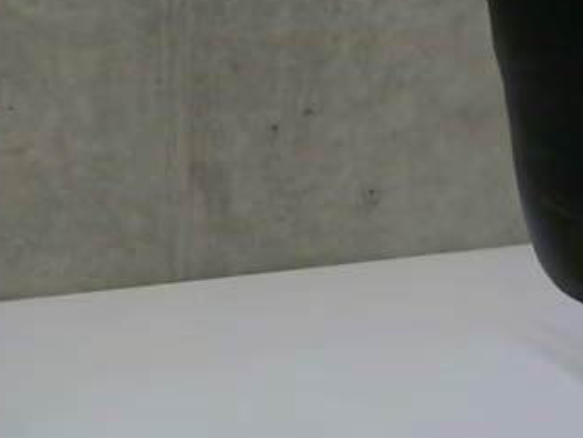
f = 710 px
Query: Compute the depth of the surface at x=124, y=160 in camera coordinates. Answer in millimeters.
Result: 663
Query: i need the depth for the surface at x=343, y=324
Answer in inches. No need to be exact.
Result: 25
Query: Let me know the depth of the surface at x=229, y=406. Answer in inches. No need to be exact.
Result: 20
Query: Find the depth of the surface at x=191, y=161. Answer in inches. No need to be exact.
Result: 27
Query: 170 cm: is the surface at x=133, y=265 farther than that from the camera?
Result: no
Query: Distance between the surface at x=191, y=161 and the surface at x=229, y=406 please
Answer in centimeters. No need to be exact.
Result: 27
